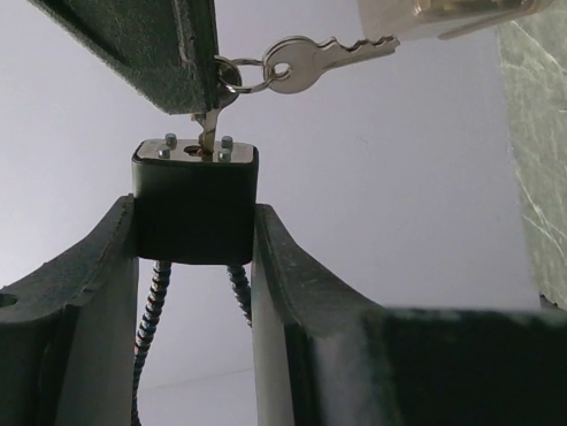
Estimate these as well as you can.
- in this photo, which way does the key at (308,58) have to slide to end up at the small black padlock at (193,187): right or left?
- left
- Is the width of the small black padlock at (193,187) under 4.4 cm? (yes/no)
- yes
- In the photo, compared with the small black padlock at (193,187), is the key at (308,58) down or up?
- up
